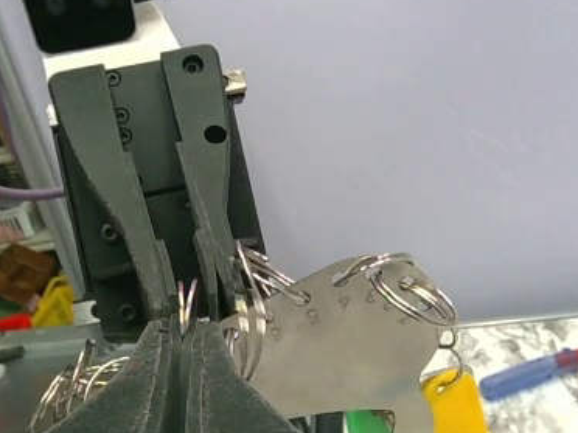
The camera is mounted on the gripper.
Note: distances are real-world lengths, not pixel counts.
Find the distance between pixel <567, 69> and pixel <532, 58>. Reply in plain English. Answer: Around 37mm.
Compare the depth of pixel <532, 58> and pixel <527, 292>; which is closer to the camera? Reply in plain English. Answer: Pixel <532, 58> is closest.
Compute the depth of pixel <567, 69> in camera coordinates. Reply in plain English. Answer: 653mm, roughly.
